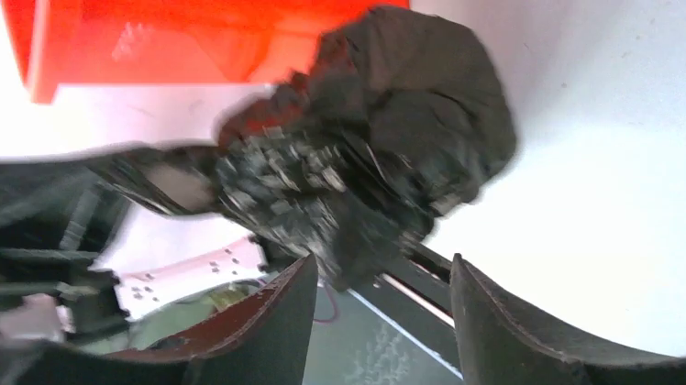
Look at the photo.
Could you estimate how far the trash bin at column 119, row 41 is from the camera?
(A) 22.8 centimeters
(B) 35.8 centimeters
B
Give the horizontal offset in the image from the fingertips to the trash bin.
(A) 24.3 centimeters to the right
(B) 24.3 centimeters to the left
B
